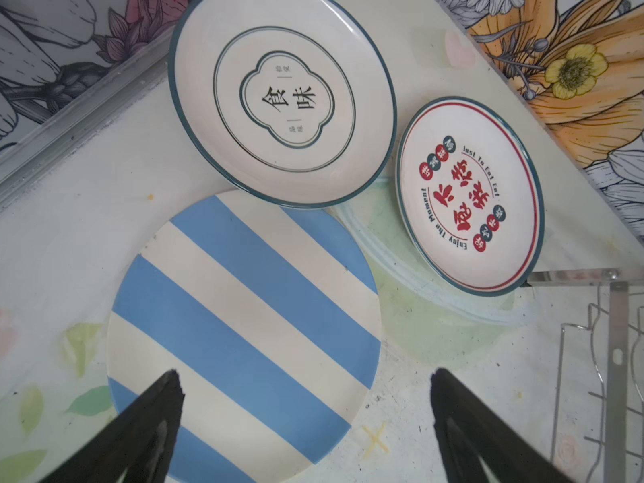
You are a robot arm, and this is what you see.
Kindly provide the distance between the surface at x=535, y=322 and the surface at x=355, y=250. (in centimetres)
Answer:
24.6
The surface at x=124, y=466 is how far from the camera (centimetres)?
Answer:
6.3
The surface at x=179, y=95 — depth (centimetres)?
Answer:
19.2
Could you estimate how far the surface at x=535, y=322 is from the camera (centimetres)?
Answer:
32.6
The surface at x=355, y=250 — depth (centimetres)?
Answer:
24.1
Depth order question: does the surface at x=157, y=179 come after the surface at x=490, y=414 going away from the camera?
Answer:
Yes
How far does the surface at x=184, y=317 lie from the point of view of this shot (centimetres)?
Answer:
18.8
